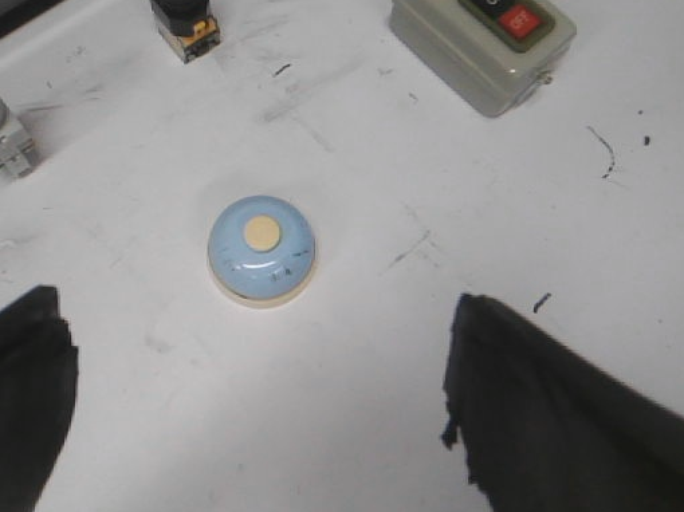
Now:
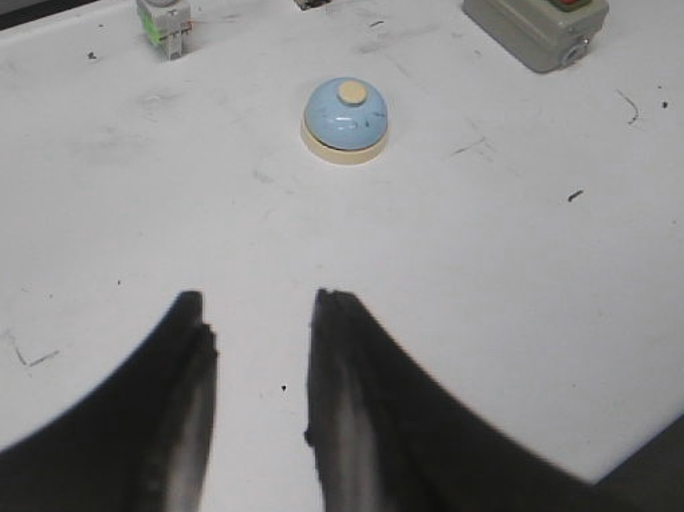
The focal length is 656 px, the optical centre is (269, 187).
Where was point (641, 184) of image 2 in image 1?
[621, 270]
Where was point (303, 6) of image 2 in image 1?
[185, 56]
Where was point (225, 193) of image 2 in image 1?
[115, 379]
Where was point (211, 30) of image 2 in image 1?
[68, 117]
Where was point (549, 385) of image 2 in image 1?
out of view
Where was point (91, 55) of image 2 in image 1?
out of view
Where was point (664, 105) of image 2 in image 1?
[646, 141]
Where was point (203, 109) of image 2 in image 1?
[72, 249]
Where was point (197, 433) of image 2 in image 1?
on the gripper
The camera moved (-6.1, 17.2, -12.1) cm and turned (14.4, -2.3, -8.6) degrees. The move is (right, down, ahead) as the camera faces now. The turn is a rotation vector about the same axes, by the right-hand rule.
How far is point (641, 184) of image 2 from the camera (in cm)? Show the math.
In image 1: (621, 270)
Lens distortion: small
Without the rotation = (621, 270) rotated by (-14.4, 2.3, 8.6) degrees = (654, 512)
Shift in y = 512 - 184 = 328 px
Pixels from centre = 512 - 187 = 325 px
Depth = (focal length * move down - pixels from centre * move ahead) / shift = (656 * 17.2 - 325 * (-12.1)) / 328 = (11283.2 - (-3932.5)) / 328 = 15215.7 / 328 = 46.4 cm
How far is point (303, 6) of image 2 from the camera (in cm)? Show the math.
In image 1: (185, 56)
Lens distortion: small
Without the rotation = (185, 56) rotated by (-14.4, 2.3, 8.6) degrees = (221, 213)
Shift in y = 213 - 6 = 207 px
Pixels from centre = 213 - 187 = 26 px
Depth = (focal length * move down - pixels from centre * move ahead) / shift = (656 * 17.2 - 26 * (-12.1)) / 207 = (11283.2 - (-314.6)) / 207 = 11597.8 / 207 = 56.0 cm
